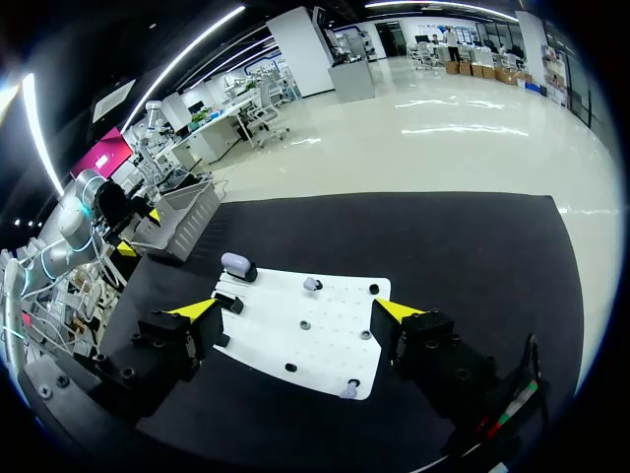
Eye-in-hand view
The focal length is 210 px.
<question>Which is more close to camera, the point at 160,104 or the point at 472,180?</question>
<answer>the point at 472,180</answer>
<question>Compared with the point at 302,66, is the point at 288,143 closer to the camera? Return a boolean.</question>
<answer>true</answer>
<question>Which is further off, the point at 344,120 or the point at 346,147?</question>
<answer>the point at 344,120</answer>
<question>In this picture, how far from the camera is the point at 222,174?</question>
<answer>2.99 m</answer>
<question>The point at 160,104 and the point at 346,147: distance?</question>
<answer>2.47 m</answer>
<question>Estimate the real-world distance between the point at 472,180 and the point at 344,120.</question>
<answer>2.12 m</answer>
